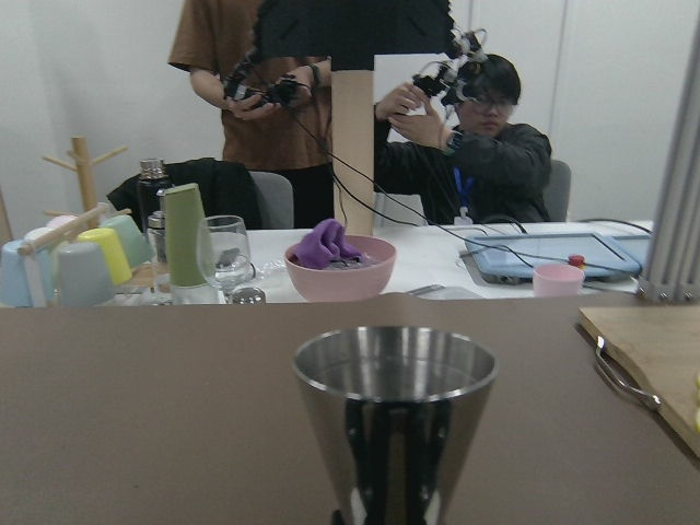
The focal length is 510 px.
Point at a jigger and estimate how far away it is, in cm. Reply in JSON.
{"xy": [419, 412], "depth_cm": 19.0}
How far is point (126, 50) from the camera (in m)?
2.29
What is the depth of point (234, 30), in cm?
152.0
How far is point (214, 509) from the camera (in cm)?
35.8
